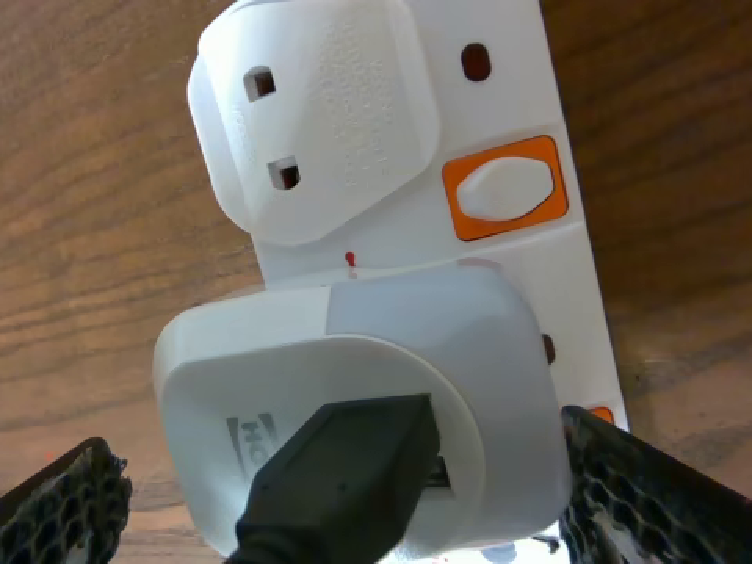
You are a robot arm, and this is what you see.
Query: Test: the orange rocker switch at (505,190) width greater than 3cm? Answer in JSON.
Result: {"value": false}
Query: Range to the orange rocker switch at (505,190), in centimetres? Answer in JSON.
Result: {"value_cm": 9.4}
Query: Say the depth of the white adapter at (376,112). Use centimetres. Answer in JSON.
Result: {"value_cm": 9.3}
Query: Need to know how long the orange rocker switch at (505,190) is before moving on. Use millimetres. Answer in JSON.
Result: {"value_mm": 22}
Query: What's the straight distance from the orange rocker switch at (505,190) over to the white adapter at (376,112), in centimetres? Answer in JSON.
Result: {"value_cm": 2.8}
